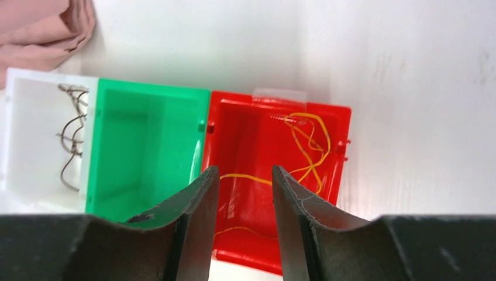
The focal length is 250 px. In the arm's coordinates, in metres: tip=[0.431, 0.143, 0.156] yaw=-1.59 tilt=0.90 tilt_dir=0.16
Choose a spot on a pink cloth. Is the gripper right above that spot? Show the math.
Pink cloth: at (47, 26)
Going straight down, the gripper lands at: (272, 155)
Offset right in the image: about -0.286 m
Offset up in the image: about 0.163 m
Image right, in the arm's axes = (cos(yaw), sin(yaw)) = (cos(-1.59), sin(-1.59)) = (-0.019, -1.000)
Image up, in the arm's axes = (-sin(yaw), cos(yaw)) = (1.000, -0.019)
Move = offset right * image right + offset up * image up = -0.286 * (-0.019, -1.000) + 0.163 * (1.000, -0.019) = (0.168, 0.283) m
New position = tip + move = (0.431, 0.143) + (0.168, 0.283) = (0.599, 0.426) m
Length of the move = sqrt(0.168^2 + 0.283^2) = 0.329 m
Lined up (within 0.02 m)? 0.329 >= 0.02, so no
